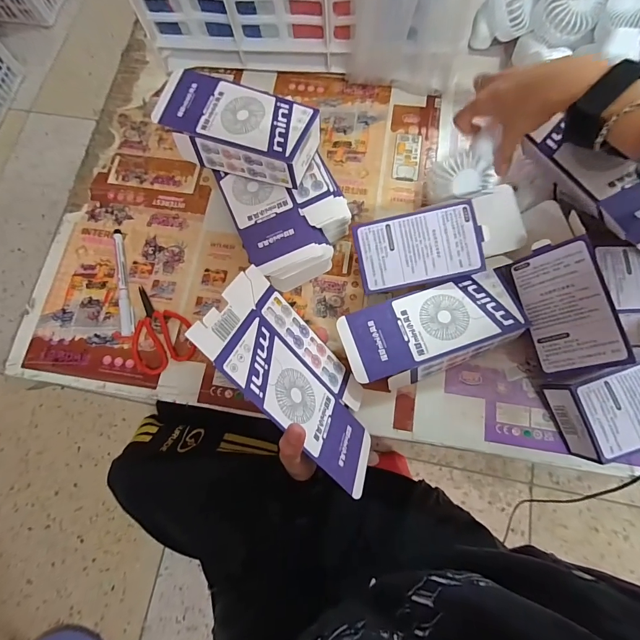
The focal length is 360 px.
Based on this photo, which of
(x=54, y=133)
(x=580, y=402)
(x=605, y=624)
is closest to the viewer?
(x=605, y=624)

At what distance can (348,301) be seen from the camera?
1.453ft

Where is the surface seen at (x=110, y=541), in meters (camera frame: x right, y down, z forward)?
(-0.616, 0.651, 1.046)

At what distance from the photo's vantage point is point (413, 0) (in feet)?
1.197

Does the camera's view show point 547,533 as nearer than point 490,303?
No

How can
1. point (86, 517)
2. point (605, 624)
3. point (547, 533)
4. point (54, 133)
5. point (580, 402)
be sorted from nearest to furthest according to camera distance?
point (605, 624) → point (580, 402) → point (547, 533) → point (86, 517) → point (54, 133)

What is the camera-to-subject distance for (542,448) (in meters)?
0.386

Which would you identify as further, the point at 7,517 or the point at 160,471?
the point at 7,517

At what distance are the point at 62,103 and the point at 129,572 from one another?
5.889ft

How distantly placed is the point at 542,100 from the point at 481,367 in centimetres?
27.3

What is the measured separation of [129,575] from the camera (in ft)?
3.326

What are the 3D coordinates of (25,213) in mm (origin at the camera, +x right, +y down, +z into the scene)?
(-1256, -455, 1515)

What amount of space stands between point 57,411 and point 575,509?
1.562 metres

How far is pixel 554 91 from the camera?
0.316 metres

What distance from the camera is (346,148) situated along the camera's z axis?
503 mm

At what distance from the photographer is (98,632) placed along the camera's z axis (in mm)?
982

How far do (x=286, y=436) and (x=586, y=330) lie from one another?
1.014 ft

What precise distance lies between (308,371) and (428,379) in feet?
0.493

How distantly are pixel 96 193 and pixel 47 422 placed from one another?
99.2 cm

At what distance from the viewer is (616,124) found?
0.929 feet

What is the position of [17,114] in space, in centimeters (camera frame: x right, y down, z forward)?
(-124.4, -84.5, 146.0)

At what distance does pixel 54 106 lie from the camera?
58.88 inches

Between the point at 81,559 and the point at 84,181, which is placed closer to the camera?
the point at 84,181
